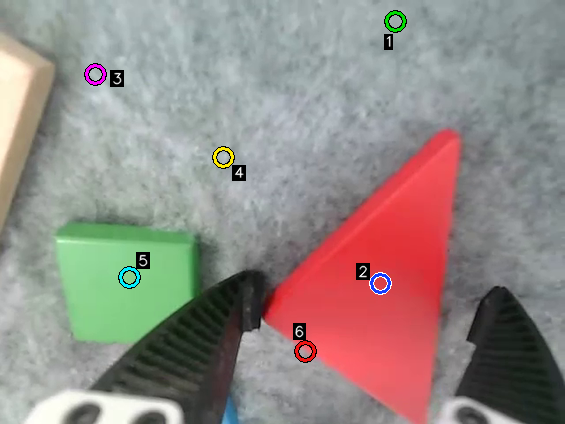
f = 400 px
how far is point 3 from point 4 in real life Around 0.034 m, point to point.
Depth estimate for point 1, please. Estimated at 0.085 m.
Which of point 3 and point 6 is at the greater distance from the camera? Point 6, it's more distant.
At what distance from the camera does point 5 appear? Approximately 0.107 m.
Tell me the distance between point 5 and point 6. Just about 0.058 m.
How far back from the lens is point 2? Around 0.109 m.
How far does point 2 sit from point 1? That's roughly 0.065 m.
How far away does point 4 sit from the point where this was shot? That's 0.099 m.
